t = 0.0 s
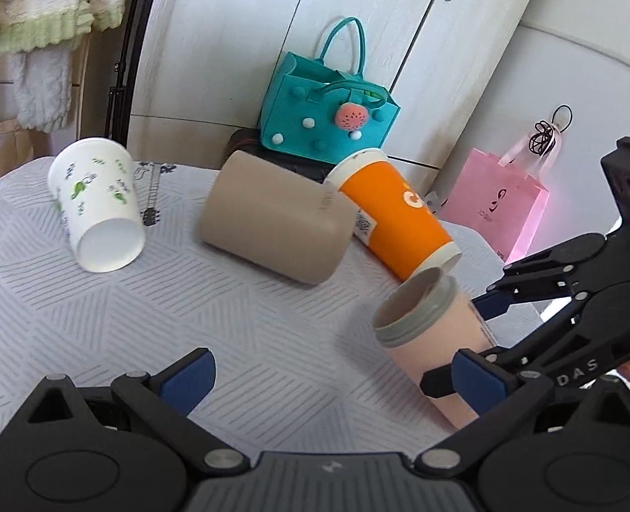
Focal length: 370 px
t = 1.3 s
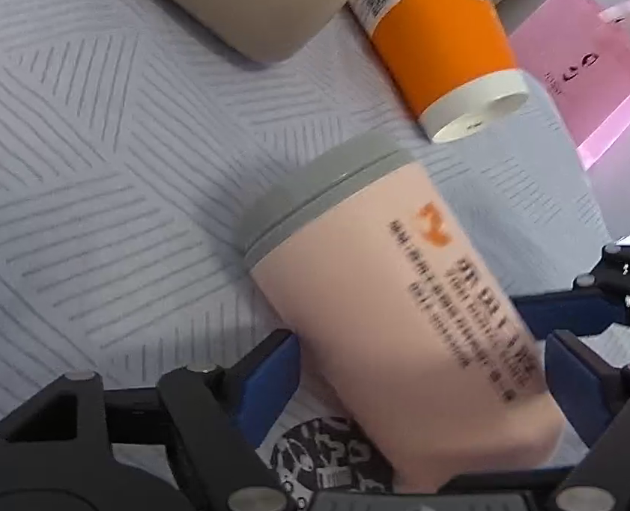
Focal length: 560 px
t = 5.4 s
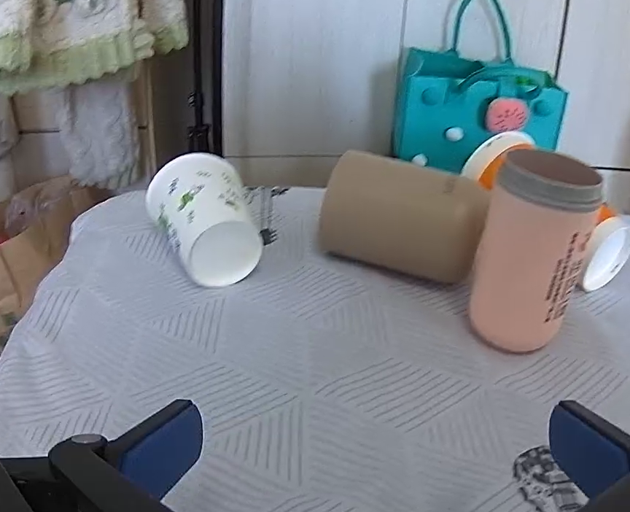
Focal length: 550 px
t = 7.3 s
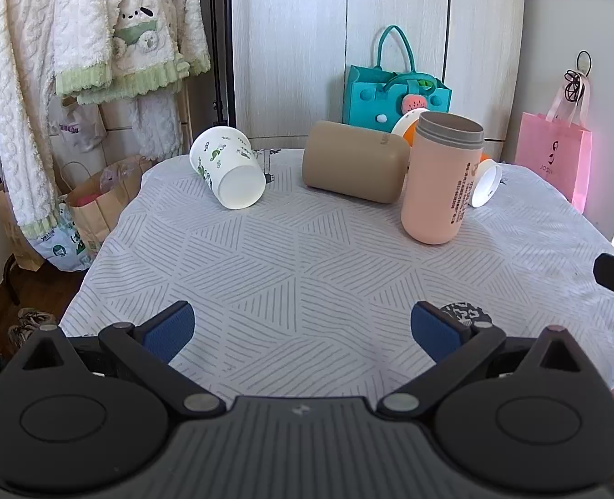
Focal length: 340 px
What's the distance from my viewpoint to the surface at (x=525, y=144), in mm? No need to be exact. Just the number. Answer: 945
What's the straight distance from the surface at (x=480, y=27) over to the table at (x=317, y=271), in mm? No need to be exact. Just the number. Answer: 1160
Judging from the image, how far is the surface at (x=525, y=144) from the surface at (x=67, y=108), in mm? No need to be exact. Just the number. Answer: 1579
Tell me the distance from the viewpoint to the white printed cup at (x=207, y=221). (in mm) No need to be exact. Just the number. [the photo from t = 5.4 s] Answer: 345
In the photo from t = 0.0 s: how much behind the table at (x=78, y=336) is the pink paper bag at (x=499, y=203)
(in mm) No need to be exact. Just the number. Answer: 765
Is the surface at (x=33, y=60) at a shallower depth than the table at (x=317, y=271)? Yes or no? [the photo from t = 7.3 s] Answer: No.
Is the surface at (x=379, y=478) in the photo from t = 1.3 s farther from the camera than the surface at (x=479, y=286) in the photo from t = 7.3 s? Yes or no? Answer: No.
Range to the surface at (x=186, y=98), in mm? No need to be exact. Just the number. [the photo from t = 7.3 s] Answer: 1052
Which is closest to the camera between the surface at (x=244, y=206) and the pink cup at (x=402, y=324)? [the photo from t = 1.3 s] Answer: pink cup at (x=402, y=324)
